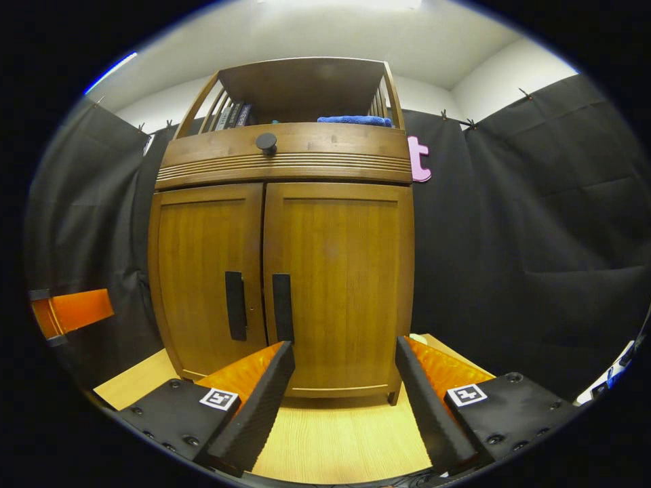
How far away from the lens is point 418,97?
47.37 inches

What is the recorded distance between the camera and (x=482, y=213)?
98.6 cm

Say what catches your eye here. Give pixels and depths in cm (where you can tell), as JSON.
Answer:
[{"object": "double-door wooden shoe cabinet", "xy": [281, 270], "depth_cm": 36.1}, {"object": "blue cloth", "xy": [354, 120], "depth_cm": 43.1}, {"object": "pale wooden tabletop", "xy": [339, 433]}, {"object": "round black knob", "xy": [266, 142], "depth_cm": 33.6}]

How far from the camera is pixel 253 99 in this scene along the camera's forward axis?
2.196ft

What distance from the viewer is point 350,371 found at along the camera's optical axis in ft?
1.192

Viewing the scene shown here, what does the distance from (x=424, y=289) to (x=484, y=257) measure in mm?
412

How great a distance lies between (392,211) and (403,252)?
8.6 centimetres

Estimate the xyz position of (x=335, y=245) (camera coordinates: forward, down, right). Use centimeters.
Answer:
(36.4, 0.2, 1.6)

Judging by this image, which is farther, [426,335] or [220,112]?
[426,335]

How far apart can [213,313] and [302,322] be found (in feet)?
0.570

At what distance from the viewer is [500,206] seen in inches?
33.48

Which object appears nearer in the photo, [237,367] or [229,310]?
[237,367]

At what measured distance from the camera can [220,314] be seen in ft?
1.158

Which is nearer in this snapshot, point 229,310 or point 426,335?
point 229,310

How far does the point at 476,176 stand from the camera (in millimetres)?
1010

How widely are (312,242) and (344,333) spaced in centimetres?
19.5

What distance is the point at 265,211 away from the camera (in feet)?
1.188

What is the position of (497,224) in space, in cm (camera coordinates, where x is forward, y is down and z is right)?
(87.6, -12.5, 90.3)
